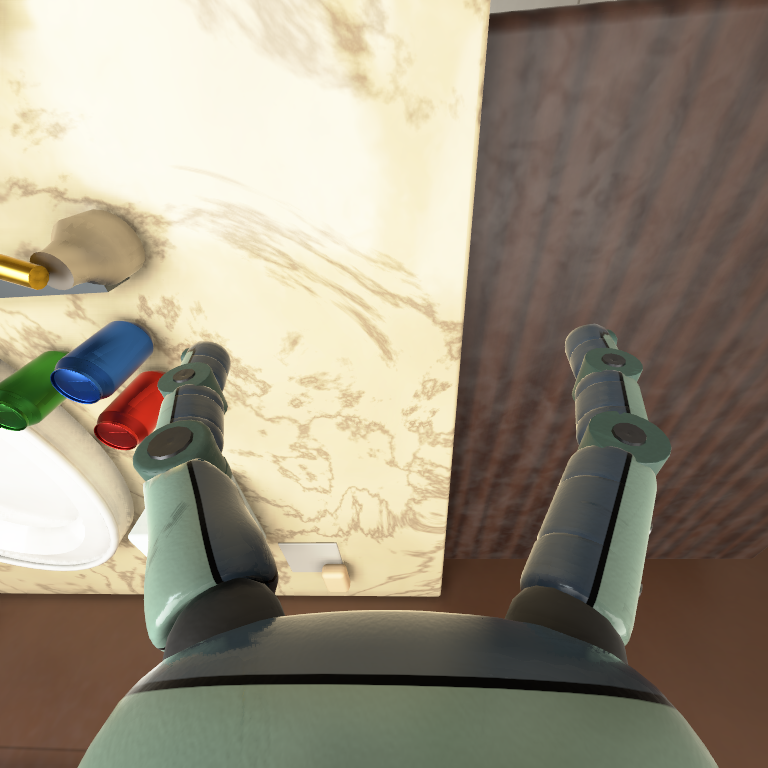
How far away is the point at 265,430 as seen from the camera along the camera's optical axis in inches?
22.64

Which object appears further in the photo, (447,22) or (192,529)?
(447,22)

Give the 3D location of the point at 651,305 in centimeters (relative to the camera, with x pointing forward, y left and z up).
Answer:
(48.0, -37.1, 10.9)

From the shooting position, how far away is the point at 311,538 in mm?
796

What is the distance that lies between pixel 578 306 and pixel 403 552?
2.143 ft

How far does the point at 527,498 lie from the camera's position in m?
0.77

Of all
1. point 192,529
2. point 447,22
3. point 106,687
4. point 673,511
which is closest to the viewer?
point 192,529

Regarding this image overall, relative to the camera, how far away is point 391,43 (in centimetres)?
28.3

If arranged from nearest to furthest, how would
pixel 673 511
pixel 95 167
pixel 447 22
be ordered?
pixel 447 22 < pixel 95 167 < pixel 673 511

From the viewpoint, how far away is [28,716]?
843 mm

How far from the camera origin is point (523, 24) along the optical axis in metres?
0.32

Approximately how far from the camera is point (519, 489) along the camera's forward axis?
754mm

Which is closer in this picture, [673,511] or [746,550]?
[673,511]

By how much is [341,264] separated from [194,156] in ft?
0.56

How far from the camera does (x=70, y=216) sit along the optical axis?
0.34 m

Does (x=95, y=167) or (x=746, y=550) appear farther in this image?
(x=746, y=550)

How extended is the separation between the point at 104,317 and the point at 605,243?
647 millimetres

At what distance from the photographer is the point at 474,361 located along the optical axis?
1.798 feet

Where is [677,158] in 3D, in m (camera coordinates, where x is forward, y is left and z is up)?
(0.374, -0.318, 0.244)

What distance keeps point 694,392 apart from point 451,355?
43.8 centimetres

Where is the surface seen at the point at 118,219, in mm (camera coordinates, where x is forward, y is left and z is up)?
(368, 282, 175)

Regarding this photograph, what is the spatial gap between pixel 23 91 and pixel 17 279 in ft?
0.56

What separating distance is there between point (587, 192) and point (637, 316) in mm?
200
